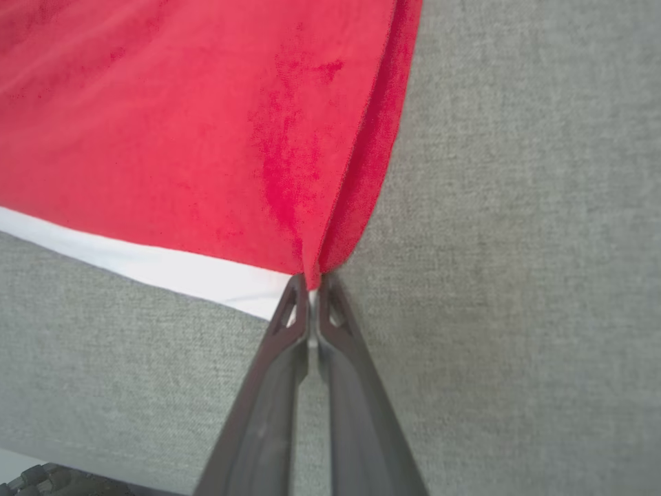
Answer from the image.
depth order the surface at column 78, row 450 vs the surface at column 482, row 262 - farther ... The surface at column 78, row 450
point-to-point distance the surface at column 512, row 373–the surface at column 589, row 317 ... 25 millimeters
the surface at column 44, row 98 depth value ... 129 millimeters
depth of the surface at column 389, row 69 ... 100 millimeters
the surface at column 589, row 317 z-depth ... 91 millimeters
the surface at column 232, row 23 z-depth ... 111 millimeters
